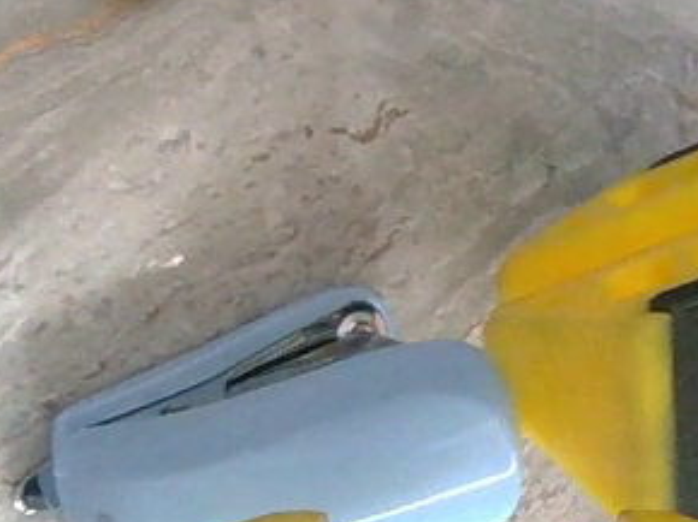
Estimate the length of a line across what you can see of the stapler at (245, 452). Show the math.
Actual span ≈ 6.9 cm
Opposite edges: (17, 504), (505, 394)
Span in pixels = √((505 − 17)² + (504 − 394)²) = 500 px
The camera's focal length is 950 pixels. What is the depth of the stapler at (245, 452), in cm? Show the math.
Depth = focal length × actual span / span in pixels = 950 × 6.9 / 500 = 13.1 cm
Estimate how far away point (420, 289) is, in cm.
17.5
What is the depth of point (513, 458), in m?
0.13
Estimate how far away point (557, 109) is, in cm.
19.4
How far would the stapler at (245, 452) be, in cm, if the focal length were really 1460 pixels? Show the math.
Depth = focal length × actual span / span in pixels = 1460 × 6.9 / 500 = 20.1 cm
